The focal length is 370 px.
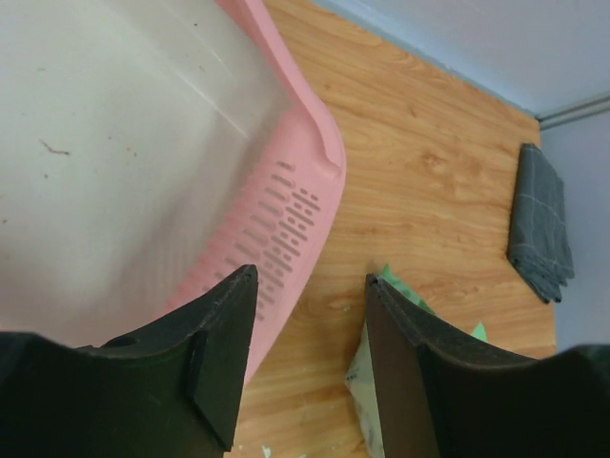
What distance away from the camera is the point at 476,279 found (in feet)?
1.856

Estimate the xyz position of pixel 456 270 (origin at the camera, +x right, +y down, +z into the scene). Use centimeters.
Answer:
(21.0, 5.5, 53.8)

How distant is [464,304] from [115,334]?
0.457 metres

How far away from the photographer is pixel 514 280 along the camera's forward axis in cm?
63.3

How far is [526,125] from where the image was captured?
72.5cm

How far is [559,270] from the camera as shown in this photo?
0.681 meters

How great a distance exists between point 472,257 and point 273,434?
38.9 centimetres

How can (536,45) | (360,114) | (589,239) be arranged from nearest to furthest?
1. (360,114)
2. (536,45)
3. (589,239)

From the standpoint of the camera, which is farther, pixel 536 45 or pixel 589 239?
pixel 589 239

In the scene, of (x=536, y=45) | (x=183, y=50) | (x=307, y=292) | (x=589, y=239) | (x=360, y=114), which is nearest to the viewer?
(x=183, y=50)

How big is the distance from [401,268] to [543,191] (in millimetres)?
402

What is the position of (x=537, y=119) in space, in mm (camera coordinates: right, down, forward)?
(478, -238, 777)

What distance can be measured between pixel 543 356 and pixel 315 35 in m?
0.657

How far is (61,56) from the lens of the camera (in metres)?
0.275

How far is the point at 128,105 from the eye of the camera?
29.9 centimetres

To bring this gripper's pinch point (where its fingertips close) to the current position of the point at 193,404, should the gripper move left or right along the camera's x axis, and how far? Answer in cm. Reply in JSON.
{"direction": "left", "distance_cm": 2.3}

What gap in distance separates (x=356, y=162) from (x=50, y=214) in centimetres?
31.0

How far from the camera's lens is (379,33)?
49.6cm

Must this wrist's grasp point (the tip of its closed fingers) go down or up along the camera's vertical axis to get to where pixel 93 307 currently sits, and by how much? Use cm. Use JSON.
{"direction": "down", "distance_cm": 3.7}

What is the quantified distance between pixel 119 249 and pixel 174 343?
24.2cm

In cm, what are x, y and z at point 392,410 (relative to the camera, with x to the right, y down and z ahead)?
(2.1, 4.5, 9.4)

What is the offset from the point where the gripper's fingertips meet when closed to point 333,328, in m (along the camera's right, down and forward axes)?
(0.024, 0.084, 0.249)

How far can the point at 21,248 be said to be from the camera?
24.9 cm

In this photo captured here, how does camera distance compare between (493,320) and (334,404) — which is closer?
(334,404)

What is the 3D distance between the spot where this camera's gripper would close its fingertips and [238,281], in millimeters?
33

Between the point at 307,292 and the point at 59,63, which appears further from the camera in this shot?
the point at 307,292

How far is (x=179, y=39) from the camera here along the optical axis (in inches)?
11.99
